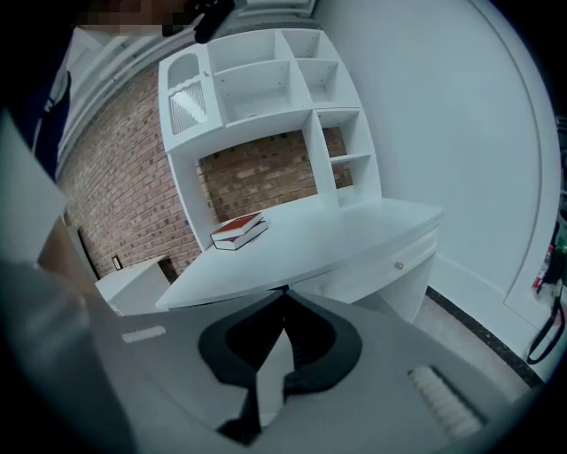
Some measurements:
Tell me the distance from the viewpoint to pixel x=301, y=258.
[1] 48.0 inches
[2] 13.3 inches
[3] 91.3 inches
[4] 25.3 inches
2
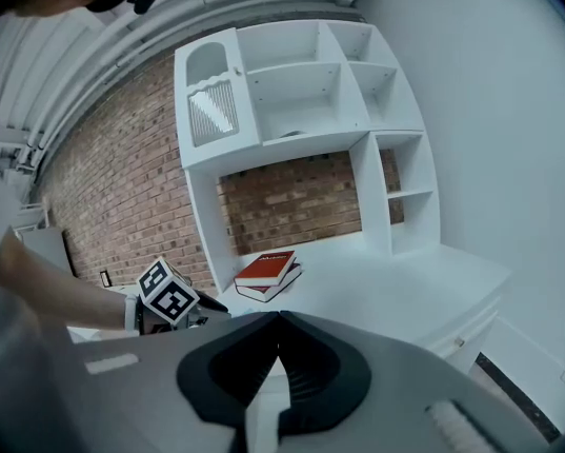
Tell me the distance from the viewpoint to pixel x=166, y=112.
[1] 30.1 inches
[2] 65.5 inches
1
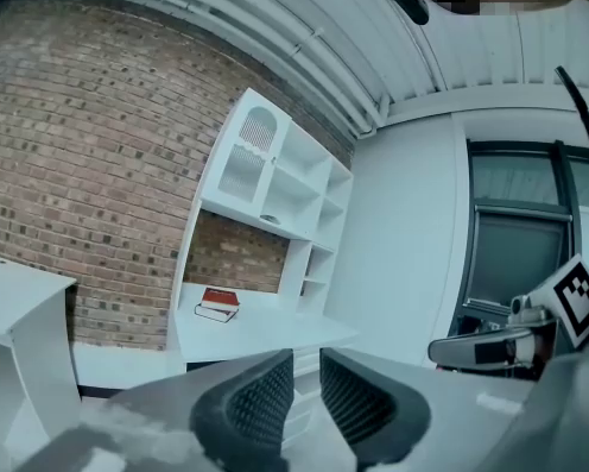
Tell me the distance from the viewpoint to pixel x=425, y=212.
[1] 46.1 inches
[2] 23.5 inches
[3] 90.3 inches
1
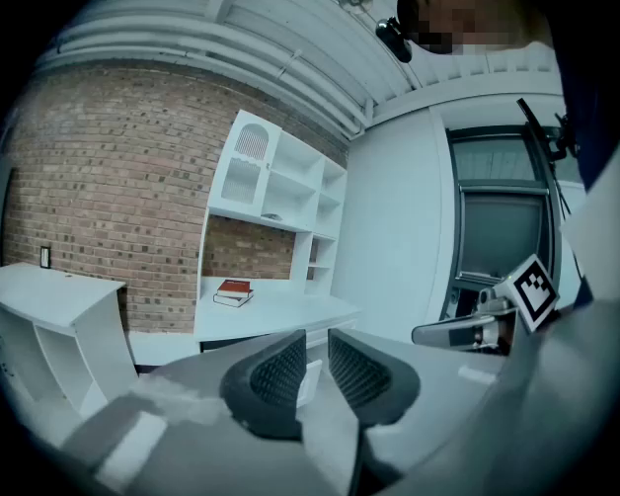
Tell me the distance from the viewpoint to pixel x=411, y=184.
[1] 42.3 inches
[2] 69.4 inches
1
